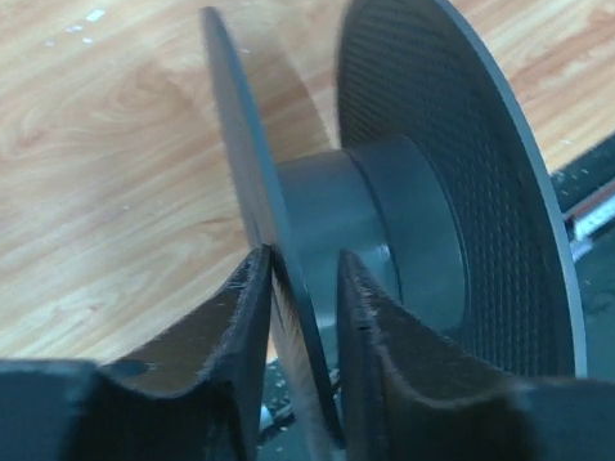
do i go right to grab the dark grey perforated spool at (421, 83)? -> Yes
